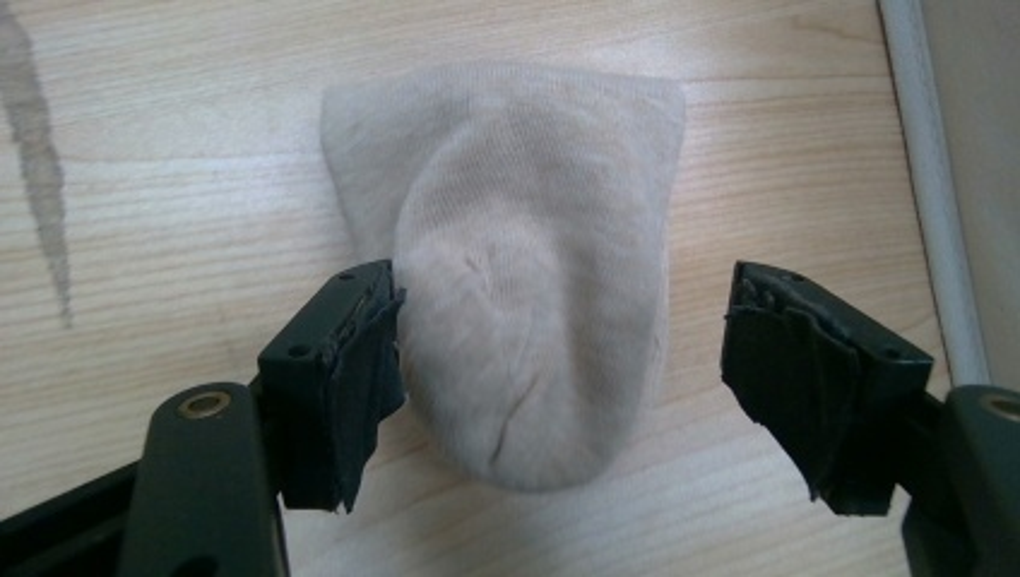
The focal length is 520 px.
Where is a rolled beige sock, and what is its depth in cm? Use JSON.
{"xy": [530, 325], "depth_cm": 11.7}
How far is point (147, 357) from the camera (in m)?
0.127
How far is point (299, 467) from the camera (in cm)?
7.2
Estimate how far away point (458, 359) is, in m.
0.095
